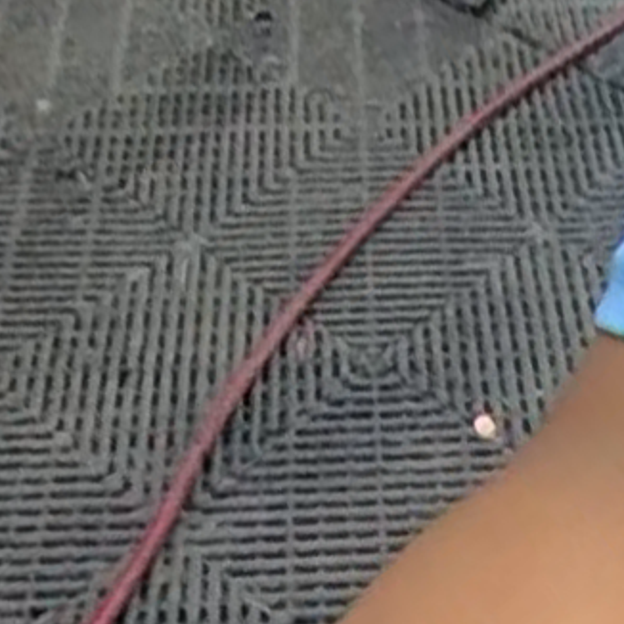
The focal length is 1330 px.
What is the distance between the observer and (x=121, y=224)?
109.2 centimetres

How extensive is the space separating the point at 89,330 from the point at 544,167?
0.403 meters

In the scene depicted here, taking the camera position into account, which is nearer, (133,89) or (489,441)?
(489,441)

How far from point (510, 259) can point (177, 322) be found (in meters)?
0.265

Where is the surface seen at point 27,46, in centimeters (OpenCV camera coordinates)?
(-26.2, -24.6, 127.0)

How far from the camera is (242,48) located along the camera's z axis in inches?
49.06

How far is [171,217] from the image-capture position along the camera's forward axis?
109.5 centimetres

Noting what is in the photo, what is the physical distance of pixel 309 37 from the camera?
4.133 ft

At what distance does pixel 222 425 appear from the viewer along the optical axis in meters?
0.936

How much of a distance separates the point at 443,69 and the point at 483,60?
43mm

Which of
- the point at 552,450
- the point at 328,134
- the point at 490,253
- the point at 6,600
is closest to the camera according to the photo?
the point at 552,450

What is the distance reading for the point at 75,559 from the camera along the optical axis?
34.42 inches

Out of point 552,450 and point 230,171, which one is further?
point 230,171

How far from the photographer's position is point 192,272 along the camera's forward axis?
3.441 ft

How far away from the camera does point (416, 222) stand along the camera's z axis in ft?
3.549

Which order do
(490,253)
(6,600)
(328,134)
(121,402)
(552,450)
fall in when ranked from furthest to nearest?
(328,134) > (490,253) > (121,402) > (6,600) > (552,450)

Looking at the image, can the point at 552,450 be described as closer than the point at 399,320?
Yes

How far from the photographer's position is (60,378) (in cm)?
98.0

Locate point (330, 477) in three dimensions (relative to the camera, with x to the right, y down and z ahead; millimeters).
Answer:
(12, 113, 906)

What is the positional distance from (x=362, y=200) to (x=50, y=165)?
0.878 ft

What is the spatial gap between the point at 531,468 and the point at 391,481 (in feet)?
2.115

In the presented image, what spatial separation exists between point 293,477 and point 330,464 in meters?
0.027

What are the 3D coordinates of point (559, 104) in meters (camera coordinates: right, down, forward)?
(0.219, -0.184, 1.170)
